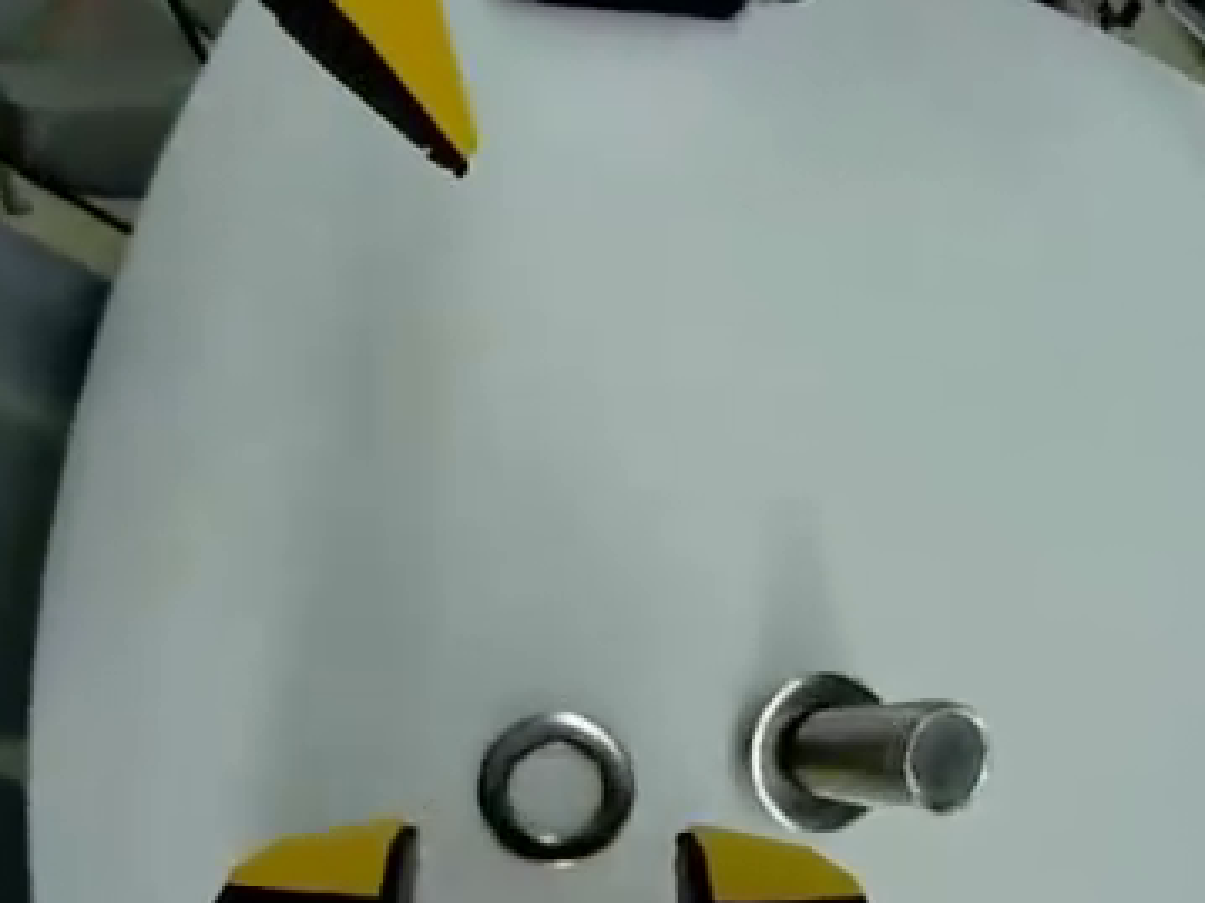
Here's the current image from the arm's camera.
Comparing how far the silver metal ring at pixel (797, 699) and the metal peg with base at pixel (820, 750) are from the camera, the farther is the silver metal ring.
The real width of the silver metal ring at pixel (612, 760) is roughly 3.5 cm.
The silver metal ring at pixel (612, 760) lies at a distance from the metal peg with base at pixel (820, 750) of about 5.0 cm.
